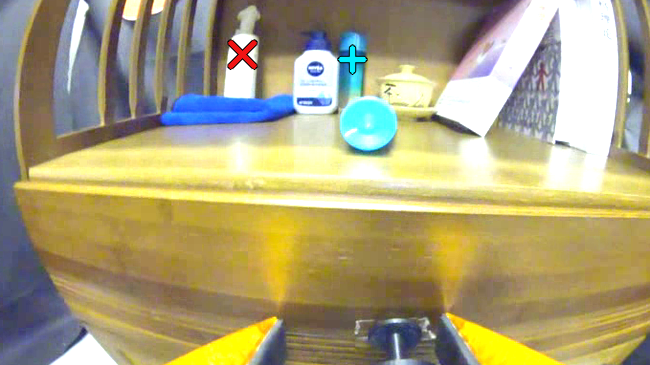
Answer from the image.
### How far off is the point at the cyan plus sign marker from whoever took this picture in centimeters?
Roughly 39.8 centimeters

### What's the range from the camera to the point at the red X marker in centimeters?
Roughly 39.1 centimeters

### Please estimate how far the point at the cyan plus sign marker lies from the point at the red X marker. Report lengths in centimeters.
Roughly 15.5 centimeters

